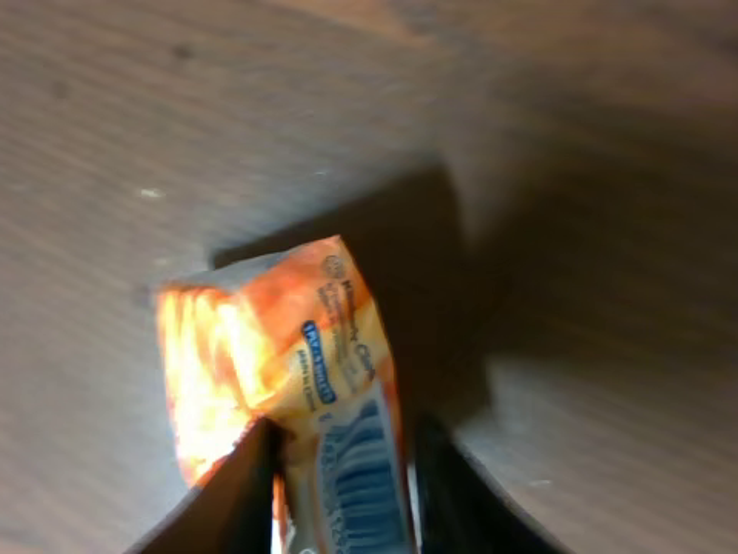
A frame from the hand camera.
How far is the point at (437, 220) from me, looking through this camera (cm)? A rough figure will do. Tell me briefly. 11cm or so.
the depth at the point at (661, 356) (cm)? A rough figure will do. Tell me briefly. About 11cm.
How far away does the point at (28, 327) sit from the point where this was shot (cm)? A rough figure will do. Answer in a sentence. I'd say 14cm.
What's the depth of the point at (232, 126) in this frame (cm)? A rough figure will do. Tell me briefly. 12cm or so.
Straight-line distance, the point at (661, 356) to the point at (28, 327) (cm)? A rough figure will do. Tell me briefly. Around 17cm, point to point.
